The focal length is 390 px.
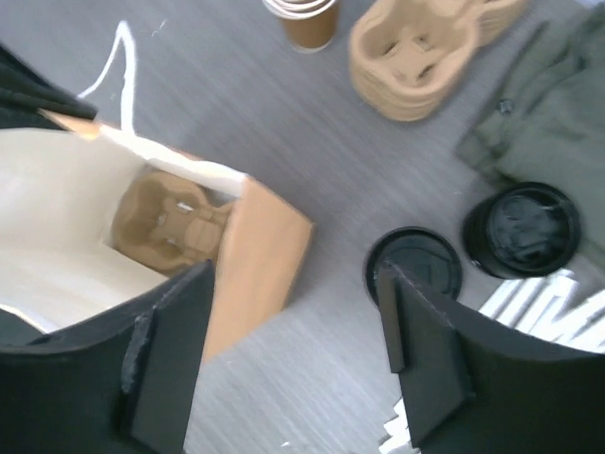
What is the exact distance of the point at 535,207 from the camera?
0.38m

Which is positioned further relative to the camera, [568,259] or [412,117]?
[412,117]

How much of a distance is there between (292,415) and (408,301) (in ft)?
1.24

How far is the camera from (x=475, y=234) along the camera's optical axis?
381 mm

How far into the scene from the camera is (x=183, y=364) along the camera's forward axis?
112 mm

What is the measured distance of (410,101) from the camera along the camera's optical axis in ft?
1.22

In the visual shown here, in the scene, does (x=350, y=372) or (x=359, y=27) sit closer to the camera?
(x=359, y=27)

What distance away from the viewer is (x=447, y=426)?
84mm

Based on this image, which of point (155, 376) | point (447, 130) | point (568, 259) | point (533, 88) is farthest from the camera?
point (447, 130)

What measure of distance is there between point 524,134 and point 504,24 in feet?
0.38

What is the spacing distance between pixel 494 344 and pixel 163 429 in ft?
0.26

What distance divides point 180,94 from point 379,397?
1.455 ft

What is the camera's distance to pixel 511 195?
36.9 cm

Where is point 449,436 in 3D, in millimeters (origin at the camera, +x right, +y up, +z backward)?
(32, -45, -83)

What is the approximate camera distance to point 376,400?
42.9 centimetres

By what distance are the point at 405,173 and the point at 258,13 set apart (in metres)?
0.28

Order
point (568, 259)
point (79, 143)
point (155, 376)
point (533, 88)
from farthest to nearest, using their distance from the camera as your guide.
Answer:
point (533, 88) > point (568, 259) > point (79, 143) > point (155, 376)

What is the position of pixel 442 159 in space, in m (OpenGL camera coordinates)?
(0.162, 0.078, -0.450)

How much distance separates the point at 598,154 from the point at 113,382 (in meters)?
0.49

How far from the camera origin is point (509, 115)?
1.280 feet

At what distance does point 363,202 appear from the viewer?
1.498 feet

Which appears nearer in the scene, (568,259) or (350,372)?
(568,259)

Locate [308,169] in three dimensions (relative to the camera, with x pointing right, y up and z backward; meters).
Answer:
(0.008, 0.069, -0.470)
